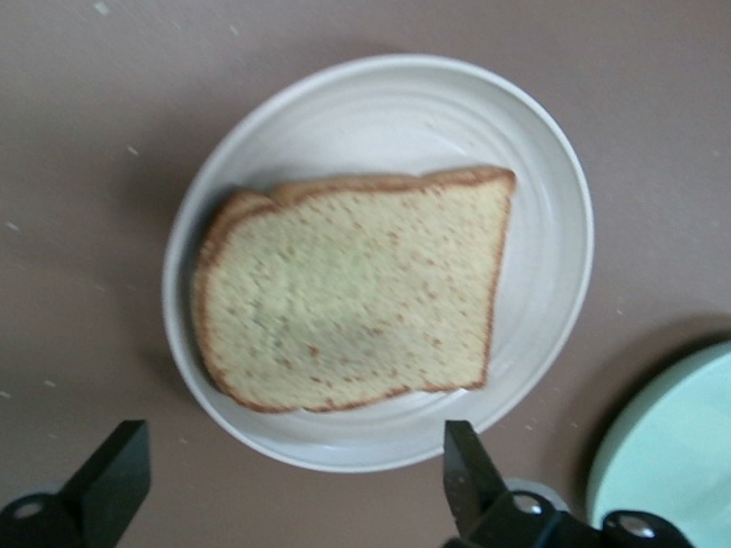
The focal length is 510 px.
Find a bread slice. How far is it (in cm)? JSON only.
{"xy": [344, 289], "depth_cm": 22.3}
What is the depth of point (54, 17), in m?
0.182
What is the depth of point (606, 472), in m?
0.318
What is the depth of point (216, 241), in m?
0.199
